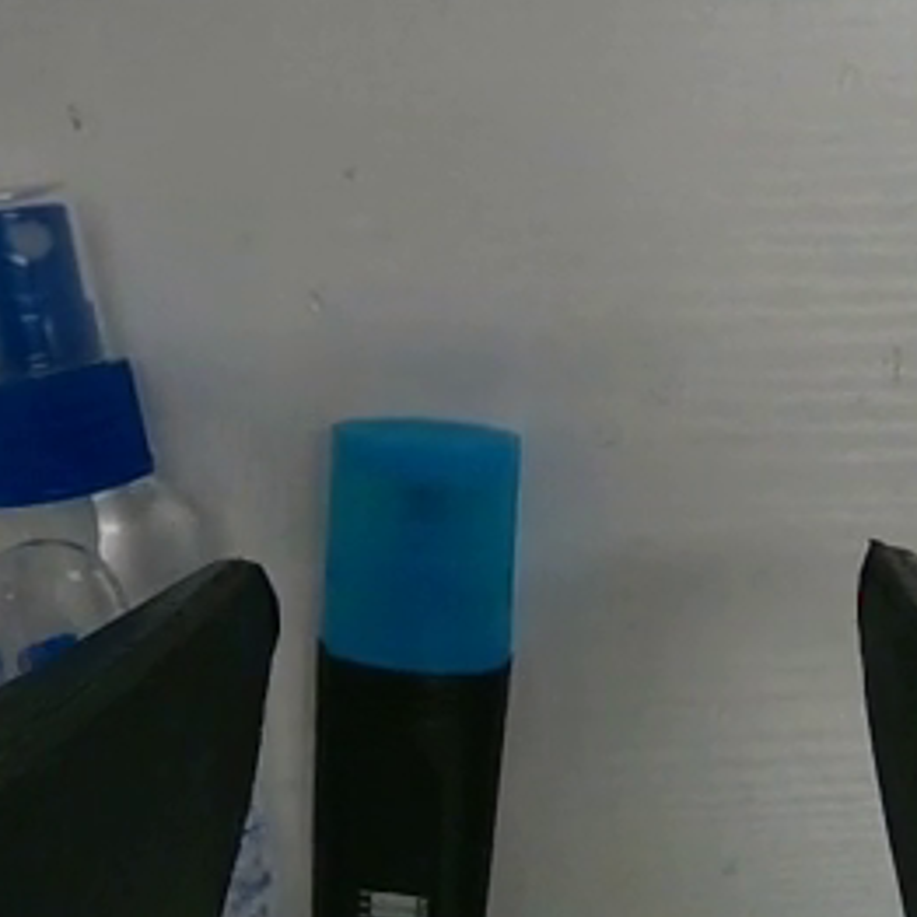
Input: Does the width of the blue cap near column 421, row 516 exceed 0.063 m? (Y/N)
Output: N
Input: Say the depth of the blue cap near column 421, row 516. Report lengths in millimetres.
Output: 188
